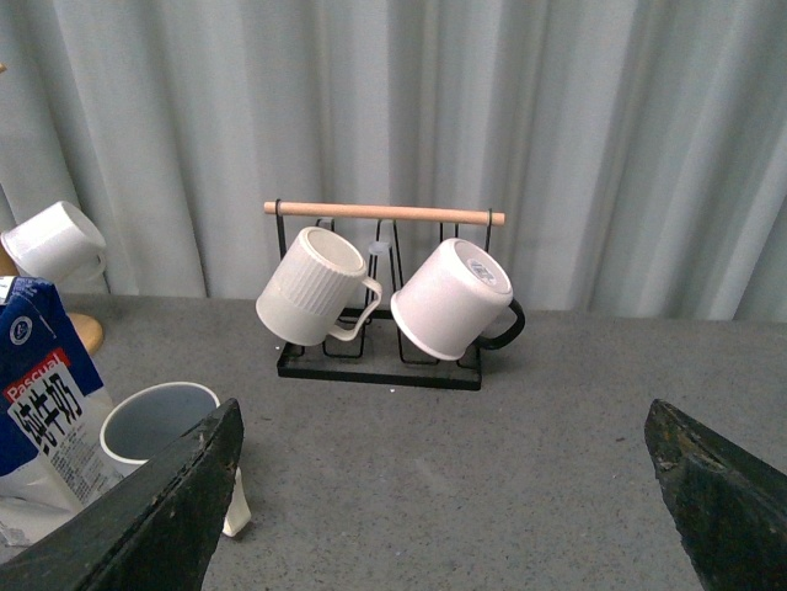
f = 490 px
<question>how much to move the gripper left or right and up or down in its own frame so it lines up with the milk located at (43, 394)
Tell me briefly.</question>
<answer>It's 22.7cm left and 13.2cm down in the gripper's frame.</answer>
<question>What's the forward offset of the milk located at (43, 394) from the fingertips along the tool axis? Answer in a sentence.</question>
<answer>Moving straight along its axis, the tool tip reaches the level of the milk located at (43, 394) after 15.6cm.</answer>
